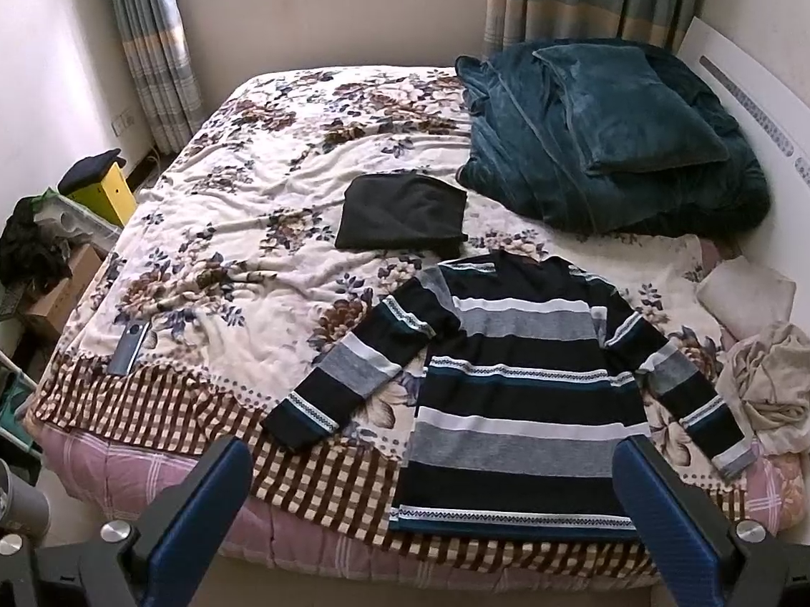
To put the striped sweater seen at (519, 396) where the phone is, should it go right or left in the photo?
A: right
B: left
B
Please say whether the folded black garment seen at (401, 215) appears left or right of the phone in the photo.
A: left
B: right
B
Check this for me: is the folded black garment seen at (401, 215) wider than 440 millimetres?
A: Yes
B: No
B
